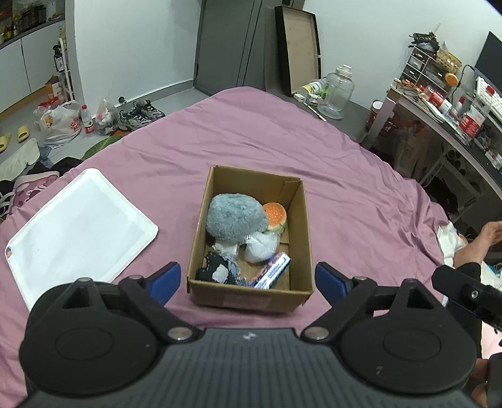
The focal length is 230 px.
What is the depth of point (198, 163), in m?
0.50
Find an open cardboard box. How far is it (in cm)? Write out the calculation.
Pixel: (300, 226)
Opposite edges: (247, 311), (265, 172)
Size in the image = sqrt((265 - 247)^2 + (311 - 172)^2) = 140 px
Actual size ≈ 21.3 cm
Distance = focal length * actual size / size in the image = 230 * 21.3 / 140 = 35.0 cm
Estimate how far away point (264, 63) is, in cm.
77.6
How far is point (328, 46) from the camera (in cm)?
91.9
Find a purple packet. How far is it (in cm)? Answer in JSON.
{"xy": [272, 275], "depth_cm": 30.1}
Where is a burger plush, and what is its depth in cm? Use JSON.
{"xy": [275, 215], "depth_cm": 39.1}
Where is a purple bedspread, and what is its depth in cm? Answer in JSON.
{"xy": [267, 141], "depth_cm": 59.0}
